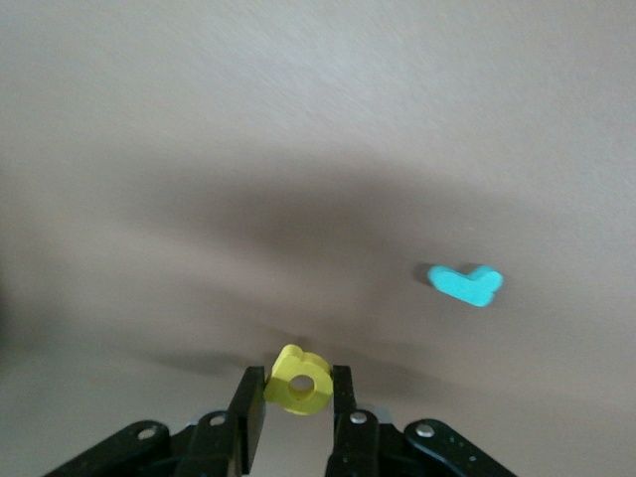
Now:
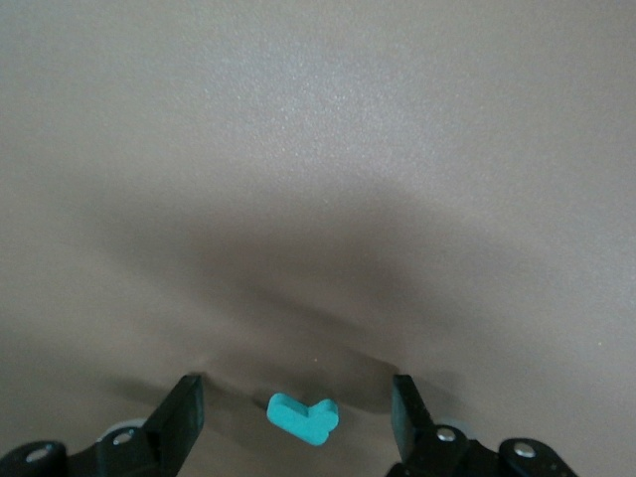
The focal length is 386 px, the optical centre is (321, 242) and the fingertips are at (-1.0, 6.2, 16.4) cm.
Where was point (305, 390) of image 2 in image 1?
[460, 260]
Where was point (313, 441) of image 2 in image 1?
[478, 303]
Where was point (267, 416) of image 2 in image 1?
[433, 285]
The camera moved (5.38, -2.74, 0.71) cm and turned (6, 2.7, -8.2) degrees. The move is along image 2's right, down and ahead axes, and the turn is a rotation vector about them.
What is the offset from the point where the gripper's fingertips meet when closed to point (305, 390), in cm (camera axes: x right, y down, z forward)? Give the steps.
In image 1: (460, 260)
Lens distortion: small
Corrected for the turn = (460, 260) rotated by (-6, -2.7, 8.2) degrees = (435, 319)
Disparity in x = 435 - 305 = 130 px
Pixels from centre = 435 - 321 = 114 px
Depth = (focal length * move right - pixels from centre * move ahead) / disparity = (386 * 5.38 - 114 * 0.71) / 130 = (2076.68 - 80.94) / 130 = 1995.74 / 130 = 15.4 cm
Right of the camera = (x - centre x) * depth / focal length = (305 - 321) * 15.4 / 386 = -0.6 cm
Down from the camera = (y - centre y) * depth / focal length = (390 - 242) * 15.4 / 386 = 5.9 cm
Offset = (right, down, depth) - fingertips = (-0.6, 5.9, 15.4) - (-1.0, 6.2, 16.4) = (0.4, -0.3, -1.0) cm
Between the fingers? yes
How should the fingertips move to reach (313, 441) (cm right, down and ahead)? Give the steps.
In image 1: (478, 303)
Lens distortion: small
Corrected for the turn = (478, 303) rotated by (-6, -2.7, 8.2) degrees = (448, 365)
Disparity in x = 448 - 313 = 135 px
Pixels from centre = 448 - 321 = 127 px
Depth = (focal length * move right - pixels from centre * move ahead) / disparity = (386 * 5.38 - 127 * 0.71) / 135 = (2076.68 - 90.17) / 135 = 1986.51 / 135 = 14.7 cm
Right of the camera = (x - centre x) * depth / focal length = (313 - 321) * 14.7 / 386 = -0.3 cm
Down from the camera = (y - centre y) * depth / focal length = (441 - 242) * 14.7 / 386 = 7.6 cm
Offset = (right, down, depth) - fingertips = (-0.3, 7.6, 14.7) - (-1.0, 6.2, 16.4) = (0.7, 1.4, -1.7) cm
Between the fingers? maybe
